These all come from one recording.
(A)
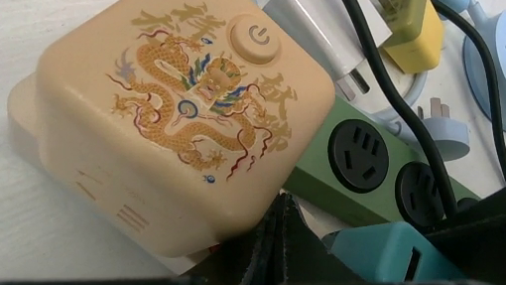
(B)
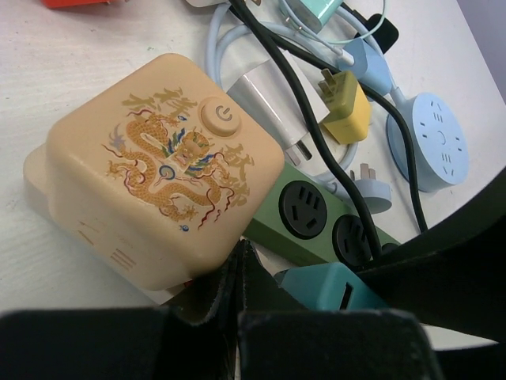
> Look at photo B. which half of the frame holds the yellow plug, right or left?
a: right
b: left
a
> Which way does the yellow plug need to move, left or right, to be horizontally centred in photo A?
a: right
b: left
b
